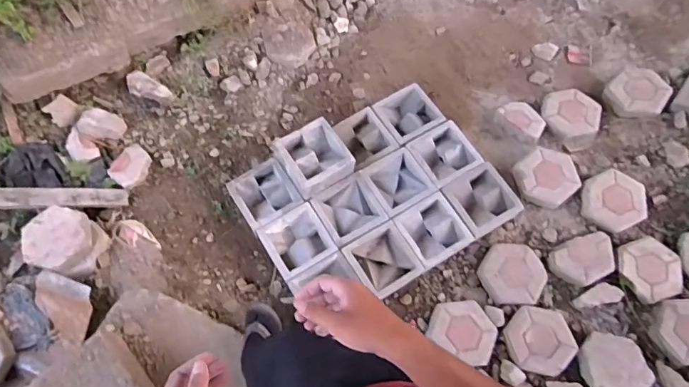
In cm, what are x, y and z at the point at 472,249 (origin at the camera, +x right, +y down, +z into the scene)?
(44.2, 19.7, 166.4)

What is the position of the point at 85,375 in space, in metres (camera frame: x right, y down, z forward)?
(-0.672, 0.472, 1.147)

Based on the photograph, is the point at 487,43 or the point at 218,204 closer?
the point at 218,204

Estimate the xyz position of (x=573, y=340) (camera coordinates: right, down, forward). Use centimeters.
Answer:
(72.2, 46.7, 153.5)

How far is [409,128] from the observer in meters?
1.730

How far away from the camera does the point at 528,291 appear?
1584mm

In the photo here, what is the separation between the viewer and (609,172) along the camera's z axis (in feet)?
5.459

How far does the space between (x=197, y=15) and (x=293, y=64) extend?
408mm

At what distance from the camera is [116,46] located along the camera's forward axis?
156.4 cm

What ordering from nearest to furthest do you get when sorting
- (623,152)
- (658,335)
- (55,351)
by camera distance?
(55,351) → (658,335) → (623,152)

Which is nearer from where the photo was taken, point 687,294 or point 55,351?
point 55,351

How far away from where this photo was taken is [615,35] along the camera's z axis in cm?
197.3

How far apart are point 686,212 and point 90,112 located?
217.0 cm

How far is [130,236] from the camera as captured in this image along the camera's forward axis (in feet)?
5.055

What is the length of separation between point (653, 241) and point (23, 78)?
2.162 meters

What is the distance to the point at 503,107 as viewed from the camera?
182.0 cm

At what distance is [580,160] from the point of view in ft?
5.861

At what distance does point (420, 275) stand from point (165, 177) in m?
0.965

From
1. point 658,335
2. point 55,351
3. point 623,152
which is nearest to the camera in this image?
point 55,351

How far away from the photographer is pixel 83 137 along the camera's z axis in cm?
160.9

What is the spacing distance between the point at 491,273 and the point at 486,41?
980 millimetres

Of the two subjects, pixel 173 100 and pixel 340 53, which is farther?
pixel 340 53

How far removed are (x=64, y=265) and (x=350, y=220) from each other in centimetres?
93.6
